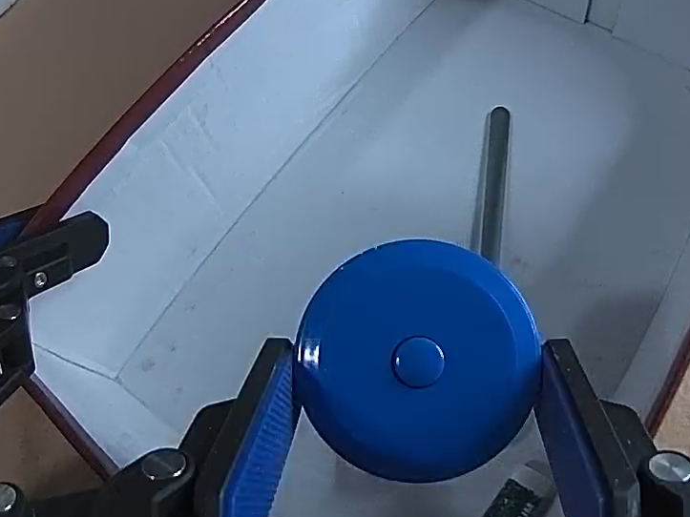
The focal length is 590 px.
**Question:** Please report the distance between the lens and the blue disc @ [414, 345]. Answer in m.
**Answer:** 0.111

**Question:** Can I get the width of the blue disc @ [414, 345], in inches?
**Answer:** 1.9

